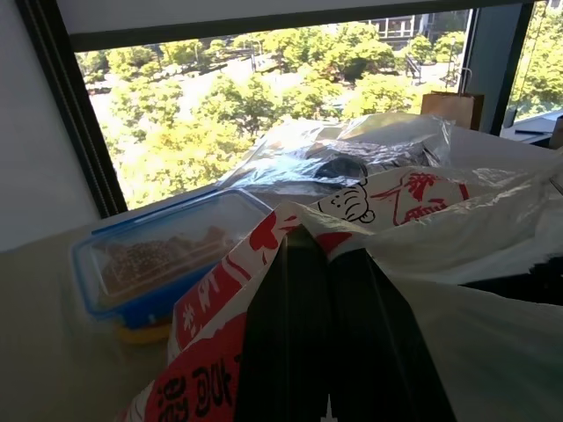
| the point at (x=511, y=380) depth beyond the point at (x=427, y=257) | 2 cm |
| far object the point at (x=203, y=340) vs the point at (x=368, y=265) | the point at (x=203, y=340) |
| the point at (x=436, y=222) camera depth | 9 cm |
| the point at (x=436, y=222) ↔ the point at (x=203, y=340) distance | 7 cm |
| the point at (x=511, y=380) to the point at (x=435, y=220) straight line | 7 cm |
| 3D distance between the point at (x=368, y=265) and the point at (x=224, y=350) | 4 cm |
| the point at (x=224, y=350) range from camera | 9 cm |
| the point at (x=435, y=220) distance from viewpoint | 9 cm |
